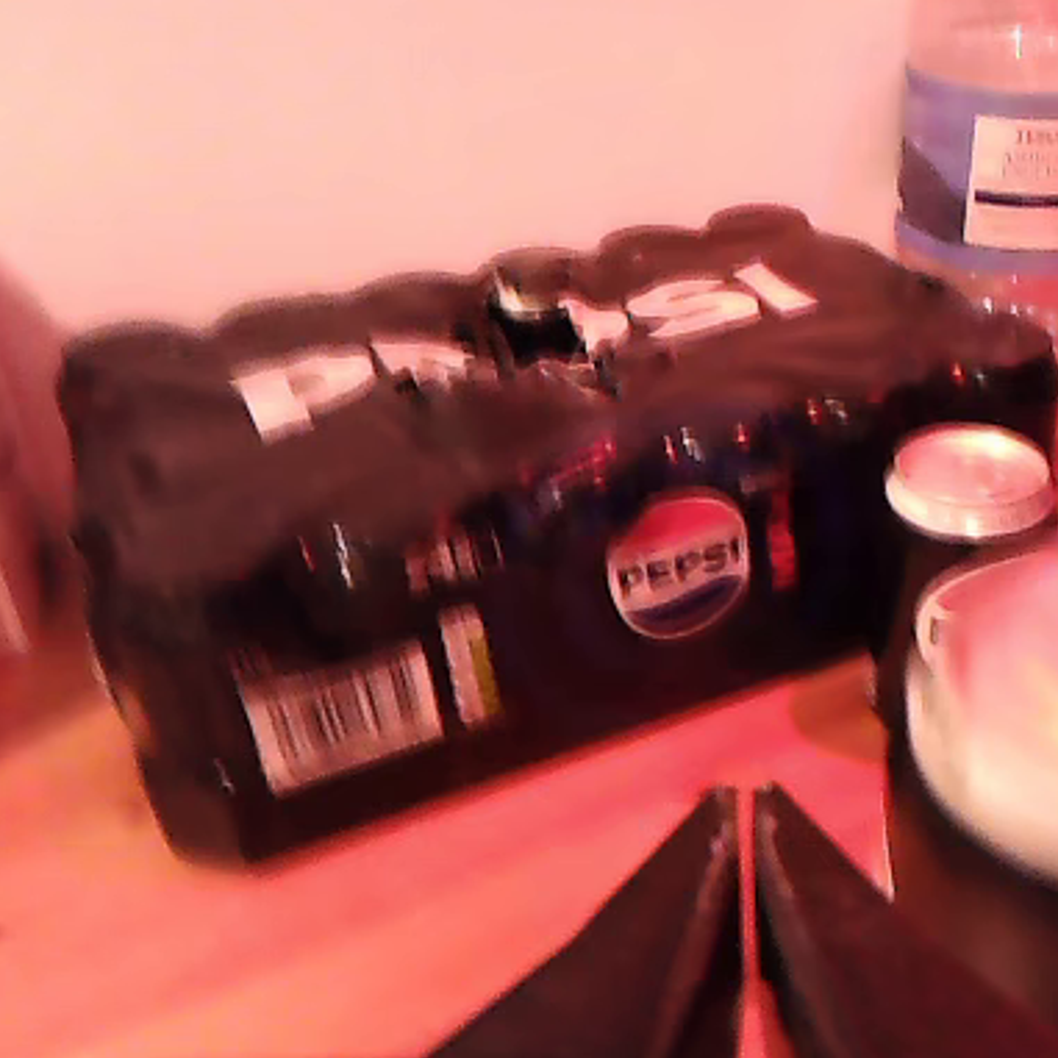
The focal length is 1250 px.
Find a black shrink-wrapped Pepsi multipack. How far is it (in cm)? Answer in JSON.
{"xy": [548, 509], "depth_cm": 44.4}
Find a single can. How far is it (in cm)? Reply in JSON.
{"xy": [970, 504], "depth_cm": 43.5}
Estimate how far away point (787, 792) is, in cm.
47.7
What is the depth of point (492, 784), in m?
0.48
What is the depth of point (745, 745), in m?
0.50
